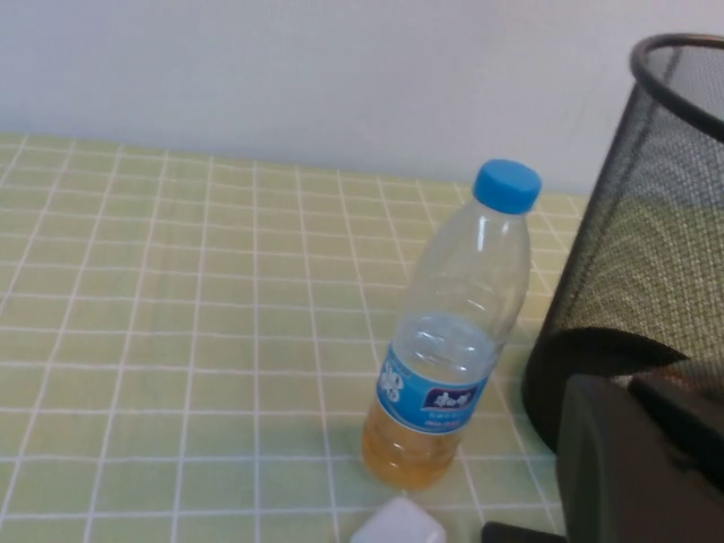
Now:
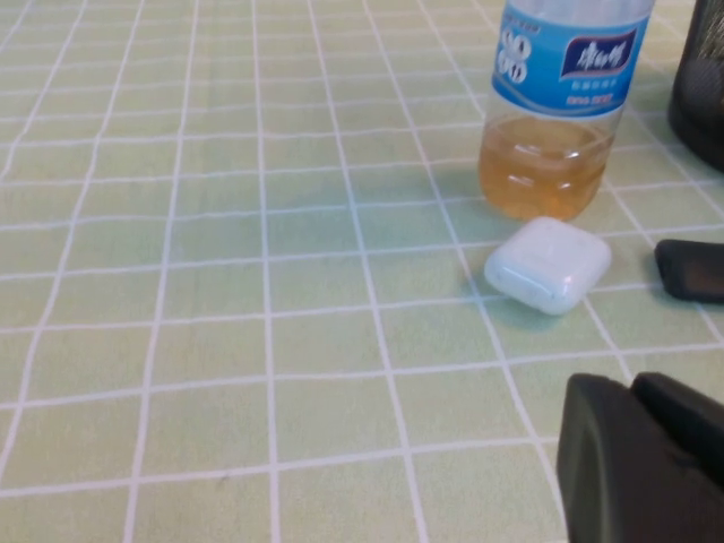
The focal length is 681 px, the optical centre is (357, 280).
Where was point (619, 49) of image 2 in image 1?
[465, 396]
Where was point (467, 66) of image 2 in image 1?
[375, 305]
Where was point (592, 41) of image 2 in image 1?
[445, 391]
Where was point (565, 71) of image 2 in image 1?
[425, 405]
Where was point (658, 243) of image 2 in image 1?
[486, 523]
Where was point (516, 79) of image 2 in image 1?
[391, 398]
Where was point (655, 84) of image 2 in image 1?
[519, 345]
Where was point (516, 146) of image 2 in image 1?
[388, 440]
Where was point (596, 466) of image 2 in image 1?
on the gripper
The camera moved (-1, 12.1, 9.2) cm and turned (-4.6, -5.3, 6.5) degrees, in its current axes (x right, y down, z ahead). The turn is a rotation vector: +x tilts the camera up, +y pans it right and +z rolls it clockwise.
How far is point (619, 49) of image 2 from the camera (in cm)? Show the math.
Same point in image 1: (465, 396)
Lens distortion: small
Corrected for the turn = (465, 396) rotated by (4.6, 5.3, -6.5) degrees = (539, 326)
Disparity in y = 326 - 49 = 277 px
Pixels from centre = 326 - 280 = 46 px
Depth = (focal length * move down - pixels from centre * move ahead) / disparity = (681 * 12.1 - 46 * 9.2) / 277 = (8240.1 - 423.2) / 277 = 7816.9 / 277 = 28.2 cm
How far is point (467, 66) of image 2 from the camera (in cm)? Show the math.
Same point in image 1: (375, 305)
Lens distortion: small
Corrected for the turn = (375, 305) rotated by (4.6, 5.3, -6.5) degrees = (438, 245)
Disparity in y = 245 - 66 = 179 px
Pixels from centre = 245 - 280 = -35 px
Depth = (focal length * move down - pixels from centre * move ahead) / disparity = (681 * 12.1 - (-35) * 9.2) / 179 = (8240.1 - (-322)) / 179 = 8562.1 / 179 = 47.8 cm
